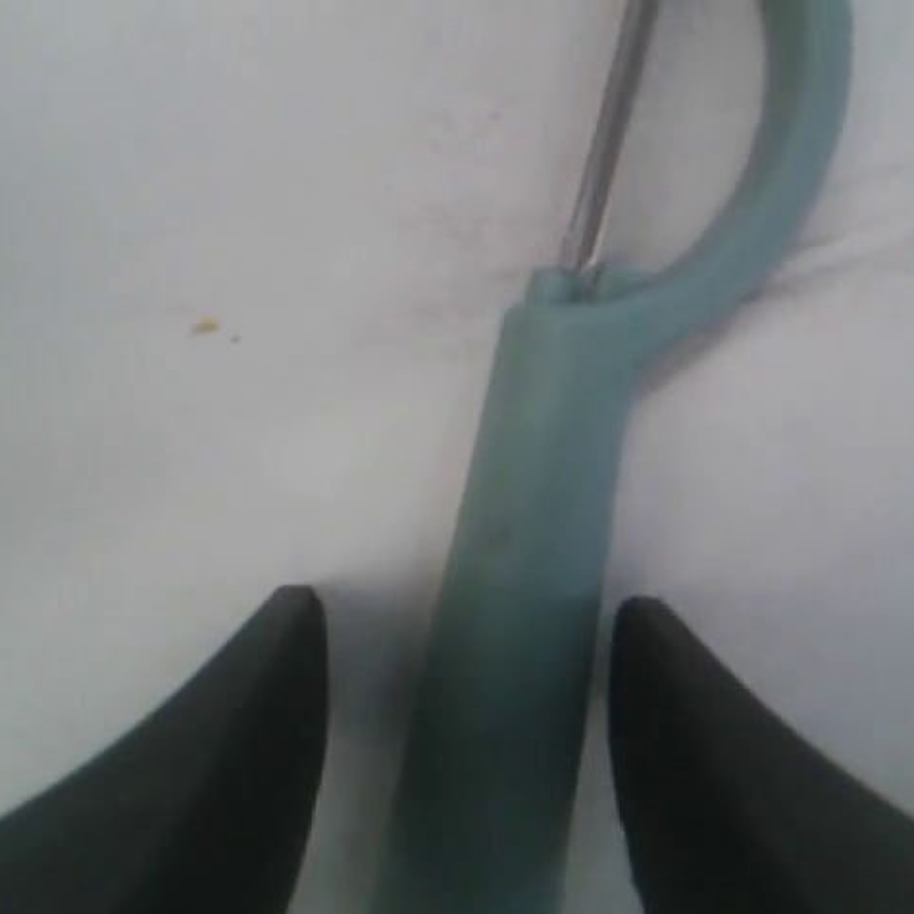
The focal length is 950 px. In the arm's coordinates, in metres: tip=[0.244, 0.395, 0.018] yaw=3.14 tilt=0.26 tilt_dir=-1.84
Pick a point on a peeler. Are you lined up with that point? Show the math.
Peeler: at (535, 482)
Spot straight below the gripper: (483, 690)
Error right in the image ~ 0.006 m
Error up in the image ~ 0.027 m
Image right, in the arm's axes = (cos(yaw), sin(yaw)) = (cos(3.14), sin(3.14)) = (-1.000, 0.002)
Image up, in the arm's axes = (-sin(yaw), cos(yaw)) = (-0.002, -1.000)
Move = error right * image right + error up * image up = 0.006 * (-1.000, 0.002) + 0.027 * (-0.002, -1.000) = (-0.006, -0.027) m
New position = tip + move = (0.244, 0.395) + (-0.006, -0.027) = (0.238, 0.368) m
Length of the move = sqrt((-0.006)**2 + (-0.027)**2) = 0.028 m
Lined up (within 0.02 m)? 0.028 >= 0.02, so no
